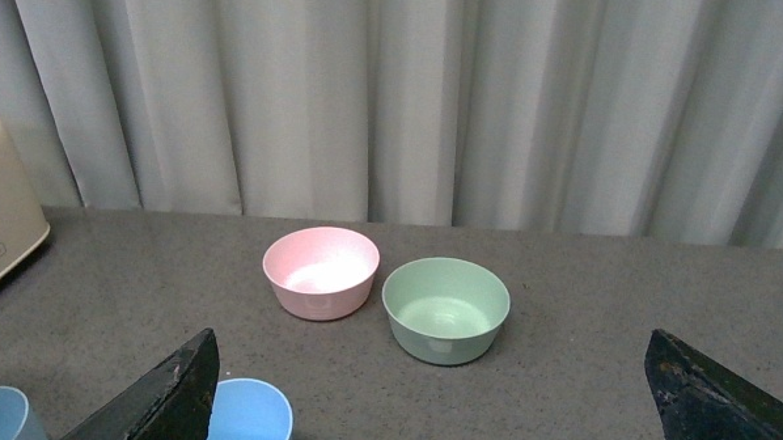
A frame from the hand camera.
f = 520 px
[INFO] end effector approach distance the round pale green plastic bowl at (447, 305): 35 centimetres.
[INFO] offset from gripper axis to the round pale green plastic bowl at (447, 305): 6 centimetres to the right and 27 centimetres down.
